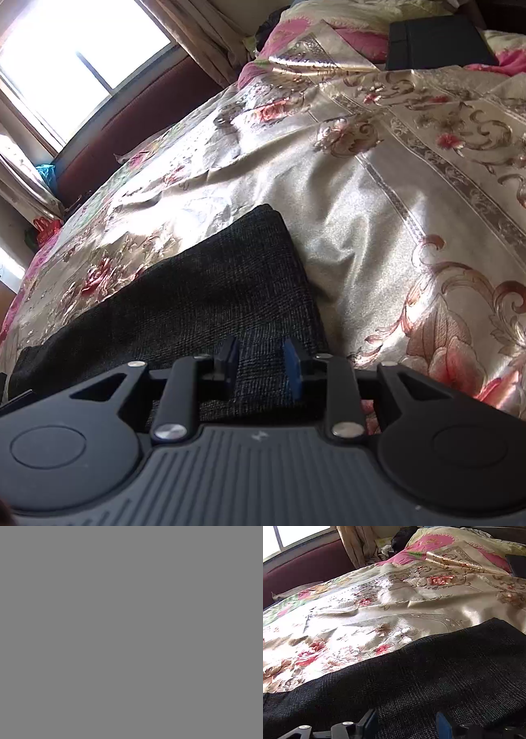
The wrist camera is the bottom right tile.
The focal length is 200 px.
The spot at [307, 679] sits 13.3 in from the camera.
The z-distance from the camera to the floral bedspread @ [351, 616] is 21.8 in.
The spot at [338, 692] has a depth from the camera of 9.1 in.
